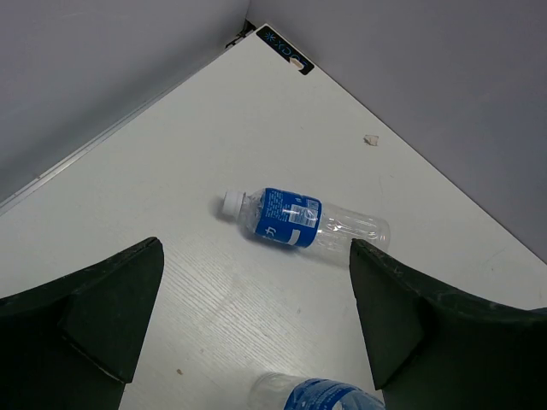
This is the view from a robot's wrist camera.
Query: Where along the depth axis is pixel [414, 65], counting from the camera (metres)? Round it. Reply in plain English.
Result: The depth of pixel [414, 65] is 0.48 metres.
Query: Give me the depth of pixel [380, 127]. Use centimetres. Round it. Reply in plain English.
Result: Along the camera's viewing axis, pixel [380, 127] is 57 centimetres out.
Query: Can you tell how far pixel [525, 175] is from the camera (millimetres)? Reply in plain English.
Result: From where the picture was taken, pixel [525, 175] is about 494 millimetres away.
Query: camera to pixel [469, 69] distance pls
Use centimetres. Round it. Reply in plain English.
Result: From the lens, pixel [469, 69] is about 44 centimetres away.
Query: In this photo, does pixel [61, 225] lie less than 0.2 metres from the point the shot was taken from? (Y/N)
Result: N
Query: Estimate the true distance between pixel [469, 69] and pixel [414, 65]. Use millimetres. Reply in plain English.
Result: The straight-line distance between pixel [469, 69] and pixel [414, 65] is 71 millimetres.
